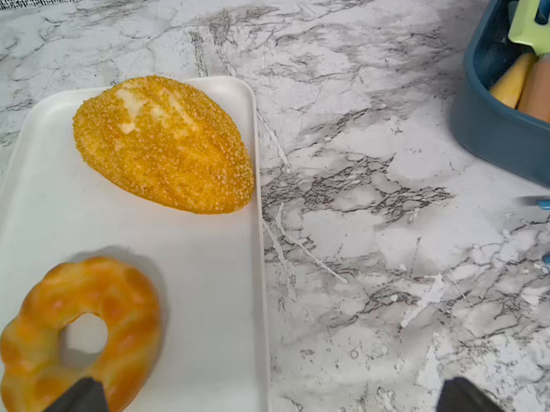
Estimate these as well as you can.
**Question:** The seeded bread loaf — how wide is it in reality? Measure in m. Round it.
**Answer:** 0.09 m

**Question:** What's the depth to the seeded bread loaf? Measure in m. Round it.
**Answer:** 0.26 m

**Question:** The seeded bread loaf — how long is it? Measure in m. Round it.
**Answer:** 0.15 m

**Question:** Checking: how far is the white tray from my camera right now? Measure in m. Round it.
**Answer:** 0.25 m

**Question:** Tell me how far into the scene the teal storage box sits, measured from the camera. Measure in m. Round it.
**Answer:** 0.26 m

